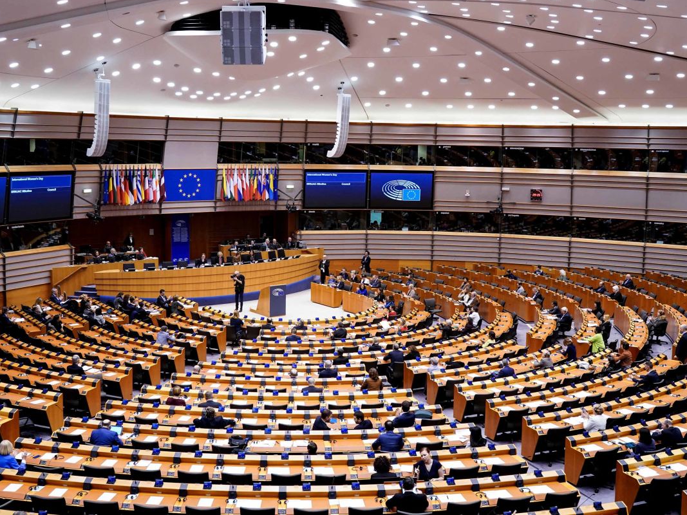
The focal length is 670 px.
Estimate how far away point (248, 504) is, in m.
8.023
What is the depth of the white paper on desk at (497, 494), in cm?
832.8
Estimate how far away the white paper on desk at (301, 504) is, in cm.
804.7
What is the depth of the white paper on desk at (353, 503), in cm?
806.2
